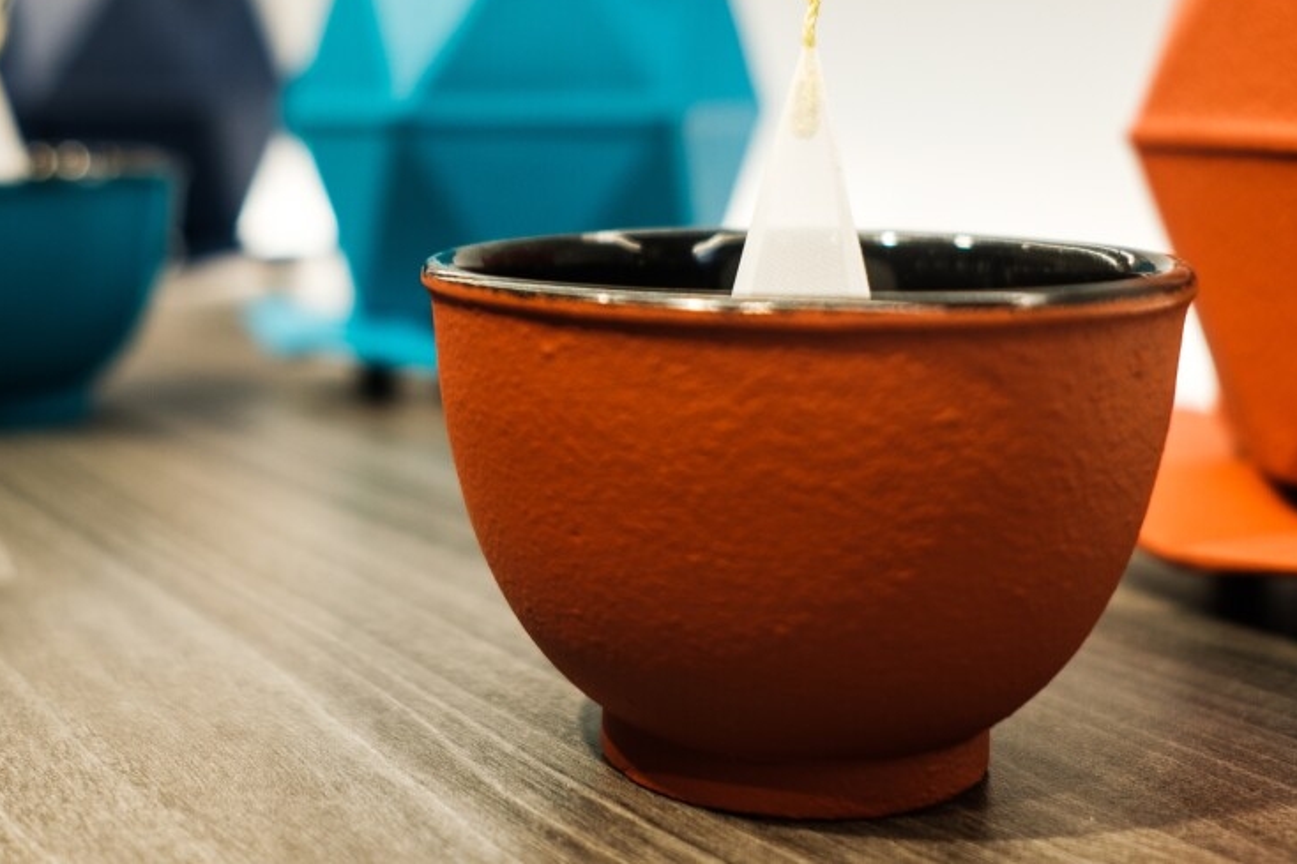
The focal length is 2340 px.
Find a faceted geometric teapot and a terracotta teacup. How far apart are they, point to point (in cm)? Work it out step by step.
Faceted geometric teapot: pixel (523, 48), depth: about 51.9 cm
Terracotta teacup: pixel (803, 492), depth: about 29.7 cm
Difference across the image: about 7.7 cm
Depth difference = 51.9 - 29.7 = 22.2 cm
Straight-line distance = sqrt(difference across the image^2 + depth difference^2) = sqrt(7.7^2 + 22.2^2) = 23.5 cm
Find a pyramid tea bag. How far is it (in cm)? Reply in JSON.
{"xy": [803, 131], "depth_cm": 34.3}
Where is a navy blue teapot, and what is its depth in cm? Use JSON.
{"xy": [145, 27], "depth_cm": 75.2}
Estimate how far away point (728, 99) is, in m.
0.540
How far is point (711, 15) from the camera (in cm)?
54.7
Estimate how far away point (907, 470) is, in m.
0.295
